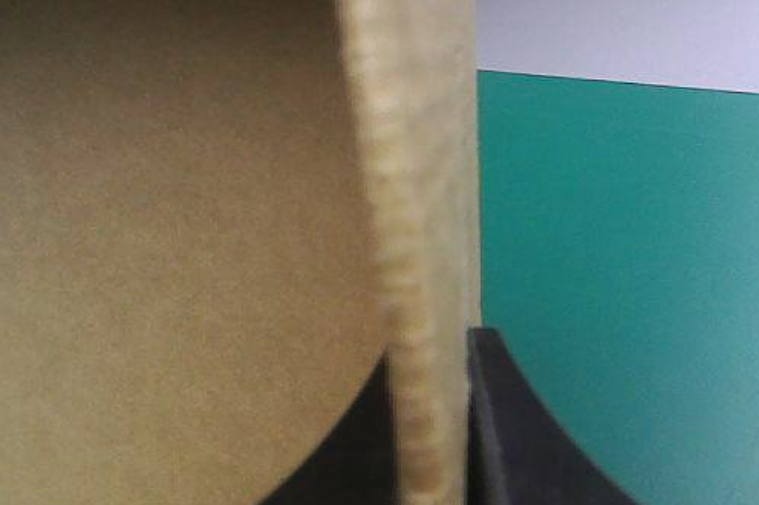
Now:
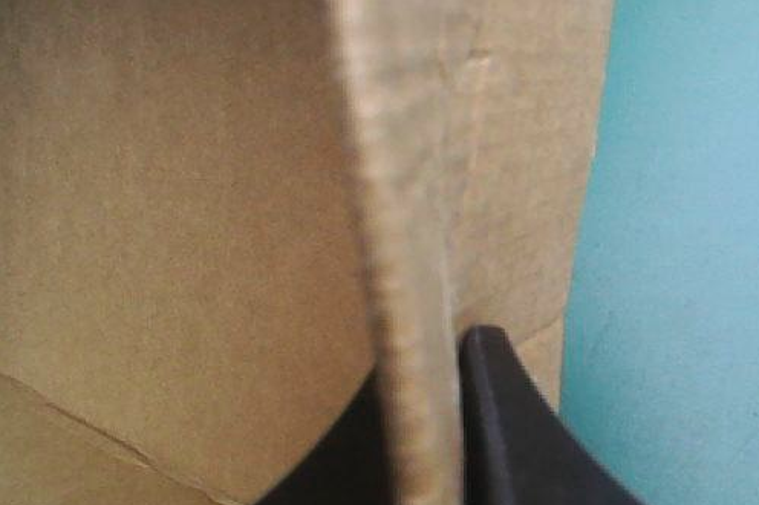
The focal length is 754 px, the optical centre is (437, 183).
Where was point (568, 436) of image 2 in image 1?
on the gripper
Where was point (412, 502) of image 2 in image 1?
on the gripper
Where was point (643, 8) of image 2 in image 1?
out of view
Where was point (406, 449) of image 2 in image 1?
on the gripper
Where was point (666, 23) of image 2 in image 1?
out of view
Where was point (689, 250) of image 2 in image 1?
out of view
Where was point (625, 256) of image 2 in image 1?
out of view
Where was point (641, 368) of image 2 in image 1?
out of view
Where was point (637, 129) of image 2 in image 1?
out of view
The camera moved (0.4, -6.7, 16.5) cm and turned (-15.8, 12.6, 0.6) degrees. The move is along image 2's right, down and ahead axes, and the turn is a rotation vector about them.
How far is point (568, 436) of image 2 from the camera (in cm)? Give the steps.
In image 1: it moves with the camera, so can't triangulate
Depth ≈ 8.7 cm
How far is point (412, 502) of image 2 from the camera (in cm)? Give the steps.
In image 1: it moves with the camera, so can't triangulate
Depth ≈ 7.3 cm
